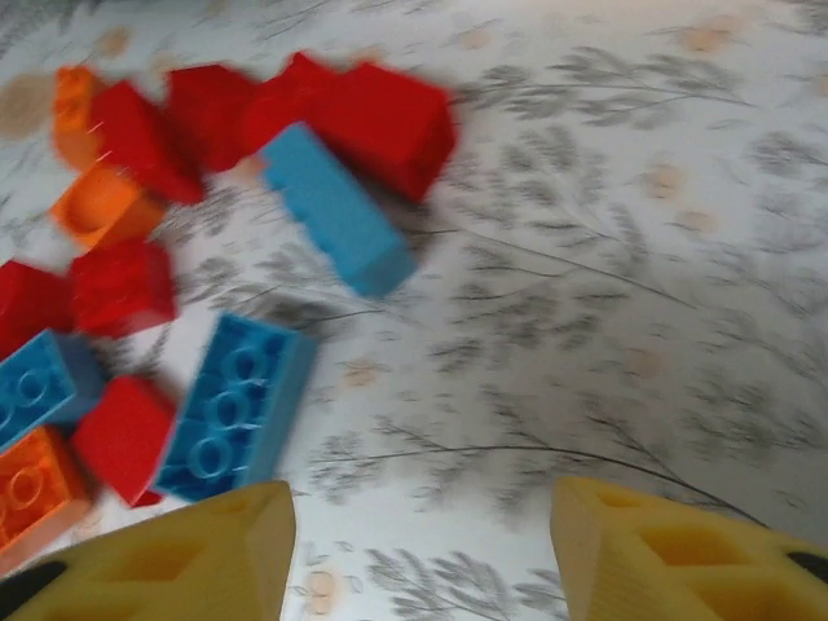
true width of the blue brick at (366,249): 24 millimetres
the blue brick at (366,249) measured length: 69 millimetres
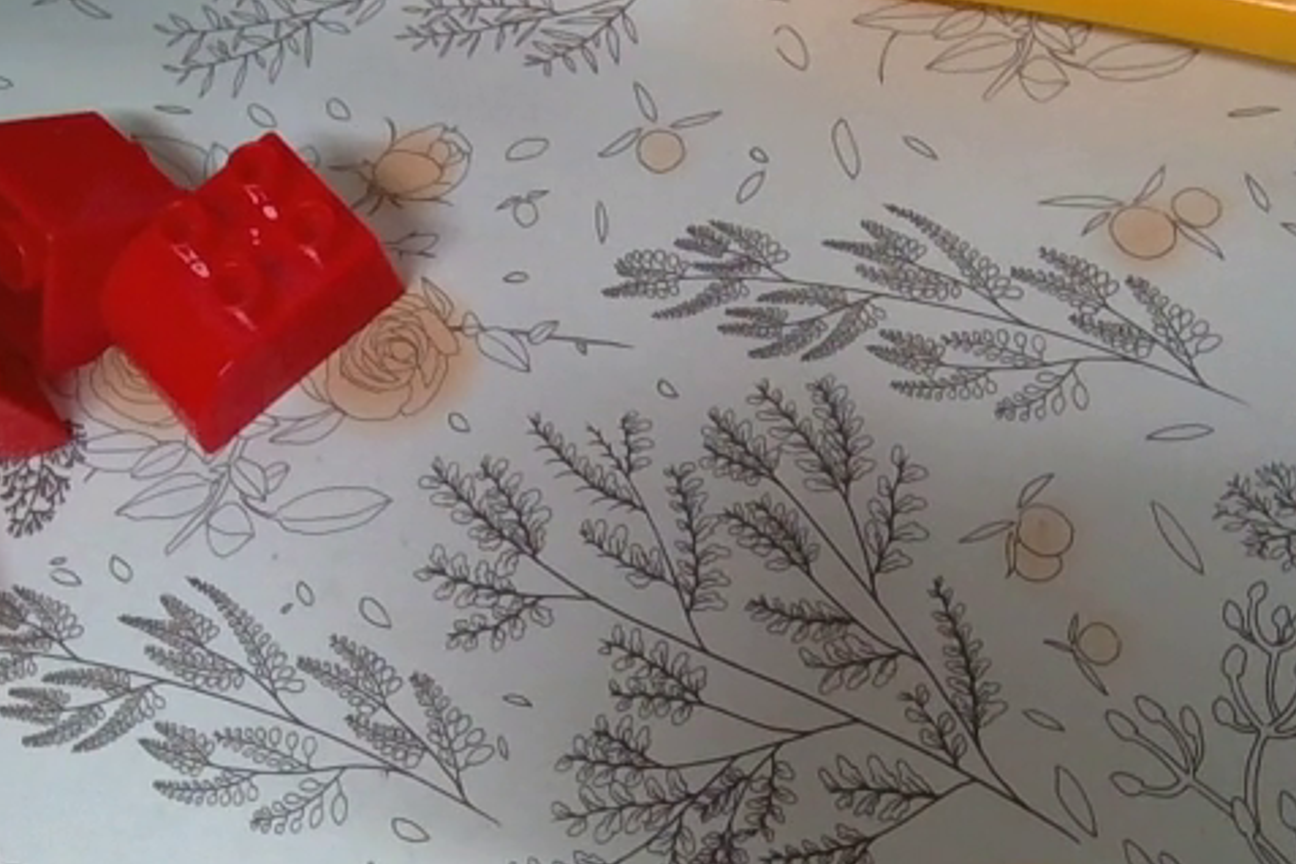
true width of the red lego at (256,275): 46 millimetres
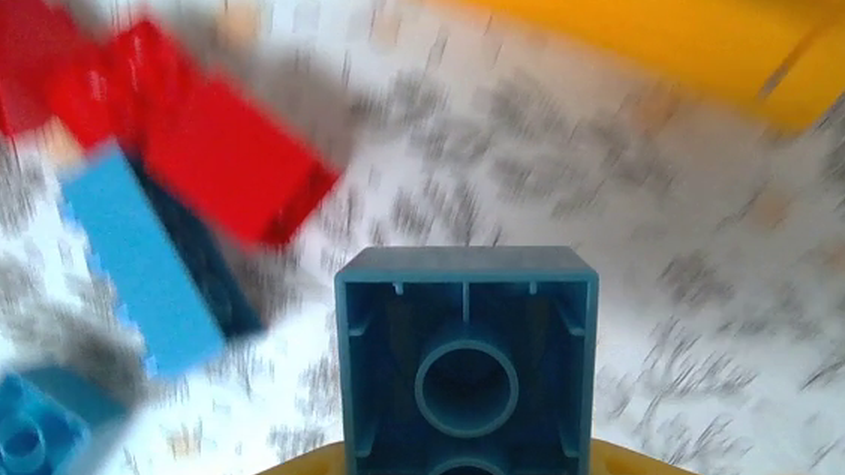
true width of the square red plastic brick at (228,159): 31 millimetres
